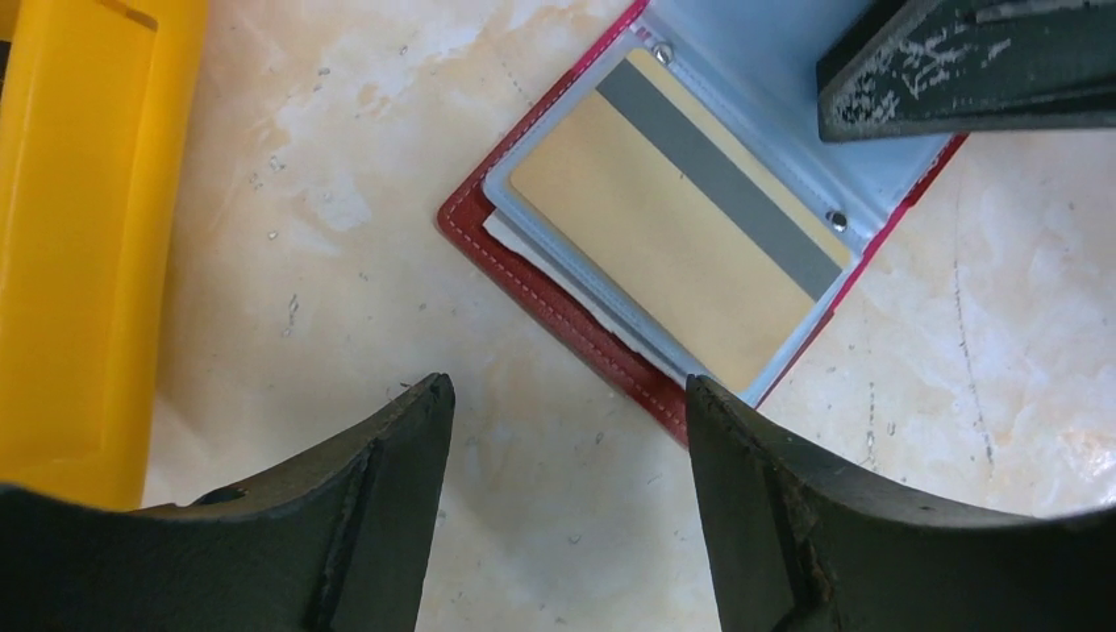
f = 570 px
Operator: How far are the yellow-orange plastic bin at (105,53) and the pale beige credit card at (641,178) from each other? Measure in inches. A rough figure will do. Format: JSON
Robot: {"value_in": 5}
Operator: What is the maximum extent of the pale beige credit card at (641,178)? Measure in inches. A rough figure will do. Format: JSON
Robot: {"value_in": 3}
